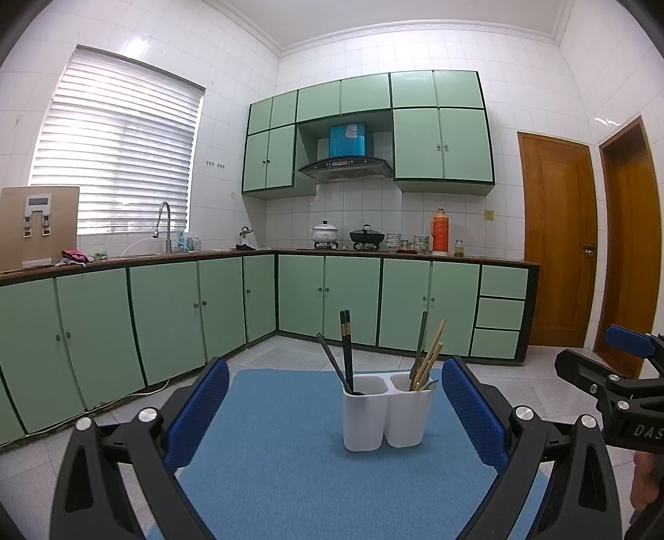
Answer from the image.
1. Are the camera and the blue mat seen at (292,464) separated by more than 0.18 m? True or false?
true
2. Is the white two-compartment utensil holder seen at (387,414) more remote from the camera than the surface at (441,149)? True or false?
false
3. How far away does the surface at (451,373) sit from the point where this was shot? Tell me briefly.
Depth: 0.11 m.
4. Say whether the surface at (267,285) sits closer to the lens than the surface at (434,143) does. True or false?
false
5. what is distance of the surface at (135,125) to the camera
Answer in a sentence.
It's 1.34 m away.
